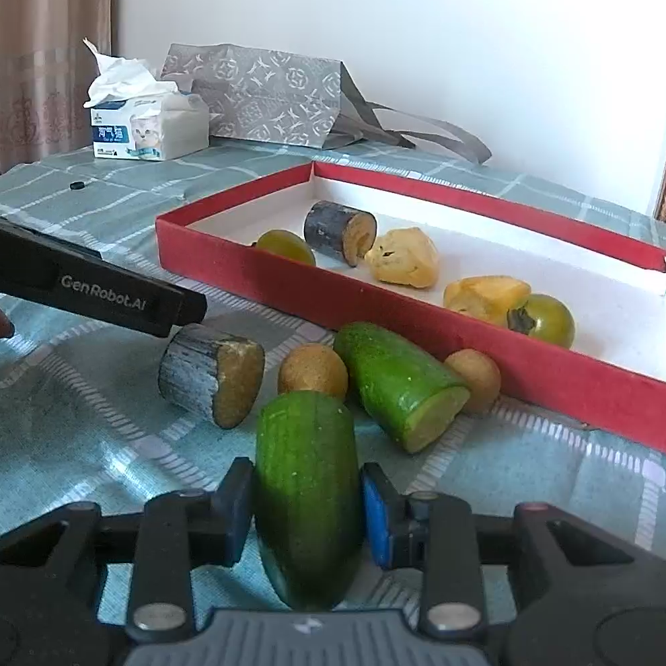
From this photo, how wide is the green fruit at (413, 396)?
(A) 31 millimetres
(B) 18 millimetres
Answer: A
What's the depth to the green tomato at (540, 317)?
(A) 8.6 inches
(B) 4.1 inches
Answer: A
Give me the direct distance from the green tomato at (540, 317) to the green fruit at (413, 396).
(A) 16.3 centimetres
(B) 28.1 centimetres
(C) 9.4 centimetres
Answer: C
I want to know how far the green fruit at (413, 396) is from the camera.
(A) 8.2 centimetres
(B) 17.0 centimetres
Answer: B
